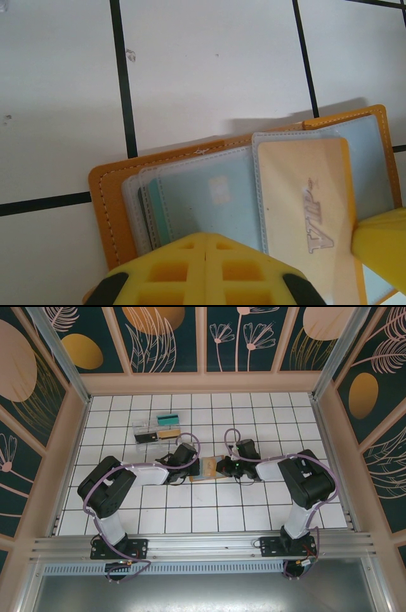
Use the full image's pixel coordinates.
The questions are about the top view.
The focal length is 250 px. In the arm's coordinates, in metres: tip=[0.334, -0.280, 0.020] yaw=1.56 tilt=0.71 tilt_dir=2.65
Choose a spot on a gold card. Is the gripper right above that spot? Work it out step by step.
Gold card: at (304, 203)
Where the gripper would land: (194, 240)
Gap right in the picture ~ 0.048 m
Gap up in the picture ~ 0.015 m
Picture right, in the arm's axes = (cos(yaw), sin(yaw)) = (cos(1.56), sin(1.56)) = (0.011, 1.000)
Picture up, in the arm's axes = (-sin(yaw), cos(yaw)) = (-1.000, 0.011)
Move = gap right * picture right + gap up * picture up = 0.048 * (0.011, 1.000) + 0.015 * (-1.000, 0.011) = (-0.014, 0.048) m
Target = tip + move = (0.334, -0.280) + (-0.014, 0.048) = (0.320, -0.232) m
Length of the move = sqrt((-0.014)**2 + 0.048**2) = 0.050 m
Lined up (within 0.02 m)? 0.050 >= 0.02, so no
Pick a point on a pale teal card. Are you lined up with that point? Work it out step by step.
Pale teal card: at (209, 191)
Where the gripper would land: (194, 240)
Gap right in the picture ~ 0.002 m
Gap up in the picture ~ 0.020 m
Picture right, in the arm's axes = (cos(yaw), sin(yaw)) = (cos(1.56), sin(1.56)) = (0.011, 1.000)
Picture up, in the arm's axes = (-sin(yaw), cos(yaw)) = (-1.000, 0.011)
Move = gap right * picture right + gap up * picture up = 0.002 * (0.011, 1.000) + 0.020 * (-1.000, 0.011) = (-0.020, 0.002) m
Target = tip + move = (0.334, -0.280) + (-0.020, 0.002) = (0.314, -0.278) m
Length of the move = sqrt((-0.020)**2 + 0.002**2) = 0.02010 m
Lined up (within 0.02 m)? 0.02010 >= 0.02, so no
